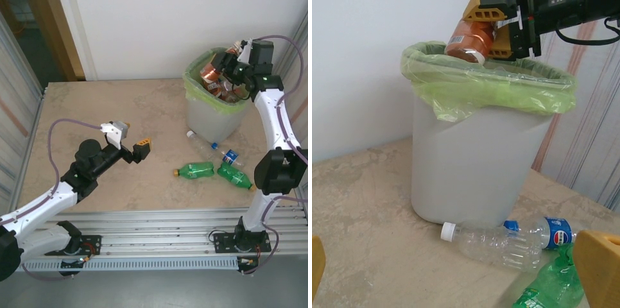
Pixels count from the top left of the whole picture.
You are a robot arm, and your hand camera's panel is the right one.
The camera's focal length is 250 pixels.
Along the line the hand is pointing, how far ahead of the fingertips does the bin near (472, 167) lie? Answer in millimeters. Use a full sentence.
Answer: The remaining forward travel before the fingers are even with the bin near (472, 167) is 272 mm.
Checking: how far is the green bottle near (550, 289) from my camera right now? Answer in millimeters. Use a full sentence.
Answer: The camera is separated from the green bottle near (550, 289) by 337 mm.
Does the direction the gripper faces take it within 37 mm of the brown bottle near (465, 42)?
Answer: no
Is the target, the bin near (472, 167), left or right of where the fingers are? Use a full sentence.
Answer: Relative to the end effector, the bin near (472, 167) falls on the right.
In the gripper's camera frame: up or down to point at the green bottle near (550, 289)? Use a full sentence.
Answer: For the fingers to point right at the green bottle near (550, 289), the wrist-cam view says move down.
How far is it, along the gripper's heading, from the fingertips to the brown bottle near (465, 42)? Answer in millimeters. Use a full sentence.
Answer: Along the tool axis, the brown bottle near (465, 42) sits beyond the tool tip by 303 mm.
Relative to the gripper, how far over to the left or right is the green bottle near (550, 289)? Answer in millimeters. Use a full sentence.
Answer: The lateral shift required before the jaws line up with the green bottle near (550, 289) is 141 mm right.
